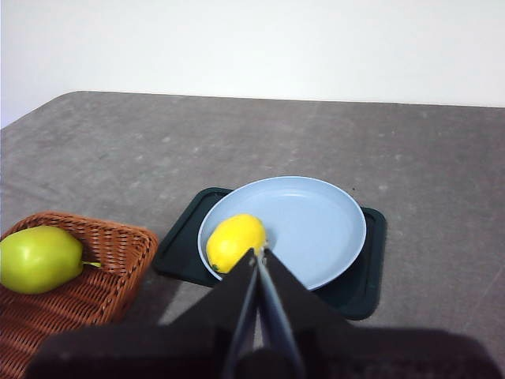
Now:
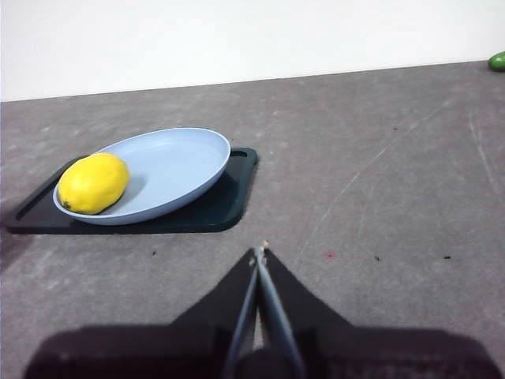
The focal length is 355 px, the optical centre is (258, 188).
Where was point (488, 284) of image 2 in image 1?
out of view
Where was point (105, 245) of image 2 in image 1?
hidden
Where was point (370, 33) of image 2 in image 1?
out of view
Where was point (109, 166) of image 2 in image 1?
[252, 233]
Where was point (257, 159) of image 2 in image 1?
[385, 226]
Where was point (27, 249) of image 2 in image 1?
[175, 298]
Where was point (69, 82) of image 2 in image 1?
[183, 83]
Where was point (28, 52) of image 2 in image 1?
[147, 51]
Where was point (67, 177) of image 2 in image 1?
[216, 239]
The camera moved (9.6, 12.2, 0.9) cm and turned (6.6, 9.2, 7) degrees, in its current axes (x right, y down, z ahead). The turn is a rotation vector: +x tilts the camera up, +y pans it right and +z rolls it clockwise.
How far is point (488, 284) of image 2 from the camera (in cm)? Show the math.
Same point in image 1: out of view, so can't triangulate
Depth by eye ~ 25.7 cm
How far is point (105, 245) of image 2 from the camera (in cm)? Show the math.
Same point in image 1: hidden, so can't triangulate
Depth by eye ~ 35.2 cm
